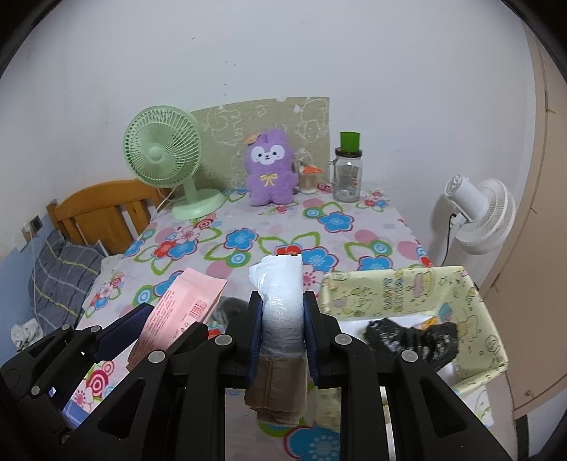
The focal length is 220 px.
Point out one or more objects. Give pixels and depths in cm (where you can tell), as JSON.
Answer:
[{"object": "yellow-green fabric box", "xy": [408, 287], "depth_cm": 22.8}, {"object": "white plastic-wrapped roll", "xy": [280, 298], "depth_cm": 10.8}, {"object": "white fan", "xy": [475, 213]}]

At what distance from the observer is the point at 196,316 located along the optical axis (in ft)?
0.404

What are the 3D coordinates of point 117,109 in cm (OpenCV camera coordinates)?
(-58.6, -47.8, 50.2)

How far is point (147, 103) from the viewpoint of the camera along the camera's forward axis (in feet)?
1.668

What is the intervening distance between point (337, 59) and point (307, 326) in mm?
672

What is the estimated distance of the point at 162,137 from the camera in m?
0.390

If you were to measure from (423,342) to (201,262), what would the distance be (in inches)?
15.57

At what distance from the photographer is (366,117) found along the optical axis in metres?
0.543

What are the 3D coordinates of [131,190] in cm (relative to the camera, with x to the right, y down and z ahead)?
(-56.8, -19.7, 66.7)

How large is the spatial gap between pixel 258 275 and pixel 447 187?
0.747 metres

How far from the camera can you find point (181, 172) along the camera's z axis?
468 mm

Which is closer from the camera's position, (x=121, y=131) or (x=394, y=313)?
(x=394, y=313)

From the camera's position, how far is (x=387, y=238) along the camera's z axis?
427mm

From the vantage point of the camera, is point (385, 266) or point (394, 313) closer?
point (394, 313)

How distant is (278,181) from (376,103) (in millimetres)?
393

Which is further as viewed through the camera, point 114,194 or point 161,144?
point 114,194

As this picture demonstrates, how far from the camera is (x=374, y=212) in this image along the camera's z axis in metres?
0.514

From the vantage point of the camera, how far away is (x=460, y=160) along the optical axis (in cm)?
56.7
